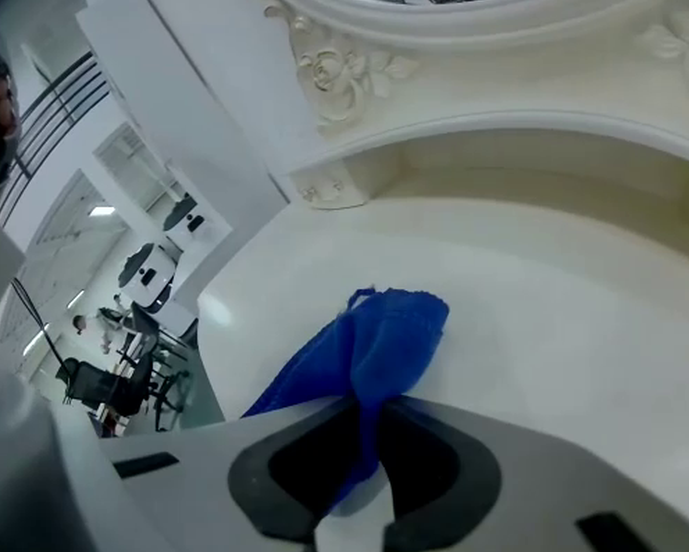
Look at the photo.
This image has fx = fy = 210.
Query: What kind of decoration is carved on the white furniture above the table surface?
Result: It has a raised floral carving with a rose-like flower and leaves.
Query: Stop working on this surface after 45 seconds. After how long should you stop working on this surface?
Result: You should stop after 45 seconds.
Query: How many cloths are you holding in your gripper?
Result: You are holding one cloth.
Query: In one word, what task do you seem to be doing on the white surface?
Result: Wiping
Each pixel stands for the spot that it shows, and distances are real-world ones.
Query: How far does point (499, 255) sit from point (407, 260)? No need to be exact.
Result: About 8 centimetres.
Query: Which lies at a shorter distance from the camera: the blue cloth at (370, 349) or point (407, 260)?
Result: The blue cloth at (370, 349).
